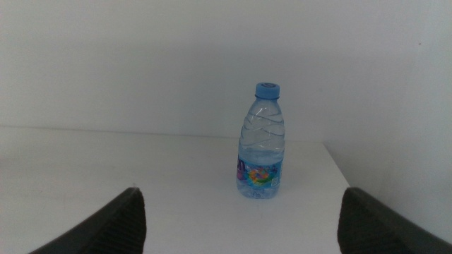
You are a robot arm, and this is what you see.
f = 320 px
The fingertips would come level with the bottle after a forward move of 11.8 in.
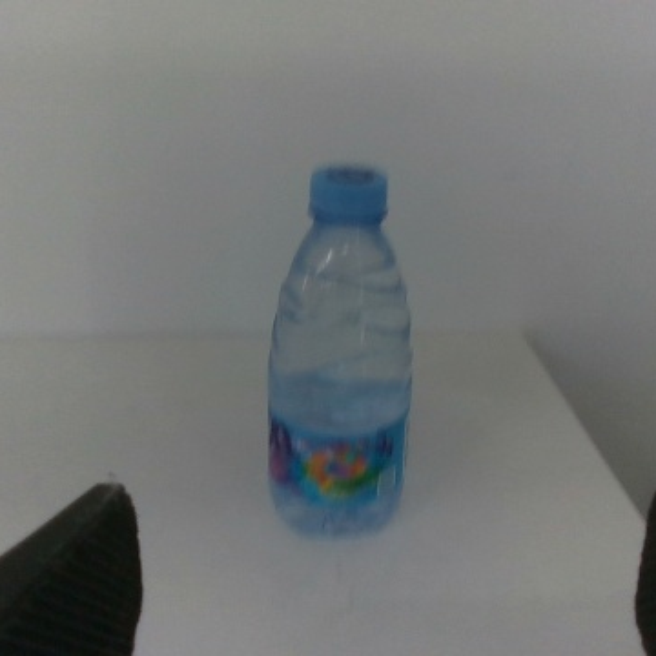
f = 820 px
The fingertips would come level with the bottle after a forward move of 8.8 in.
